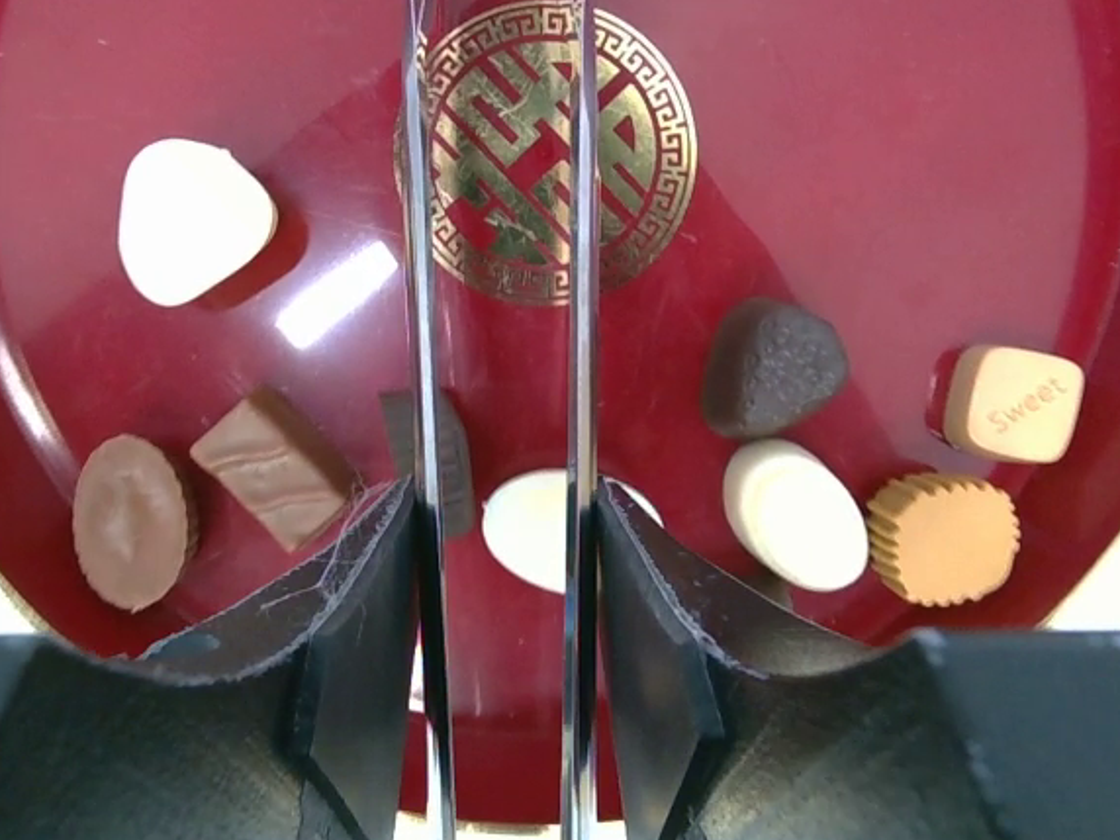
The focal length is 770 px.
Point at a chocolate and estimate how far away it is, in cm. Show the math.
Position in the image: (265, 453)
Endpoints: (227, 415), (330, 519)
Apparent size = sqrt((330 - 227)^2 + (519 - 415)^2) = 146 px
Real size ≈ 3.2 cm
Depth = focal length * real size / apparent size = 770 * 3.2 / 146 = 16.9 cm
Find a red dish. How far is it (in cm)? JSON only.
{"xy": [874, 126], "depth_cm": 17.9}
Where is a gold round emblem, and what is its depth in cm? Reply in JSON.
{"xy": [500, 73], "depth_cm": 17.6}
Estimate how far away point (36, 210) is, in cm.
17.8
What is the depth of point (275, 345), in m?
0.18
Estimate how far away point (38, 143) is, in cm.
17.7
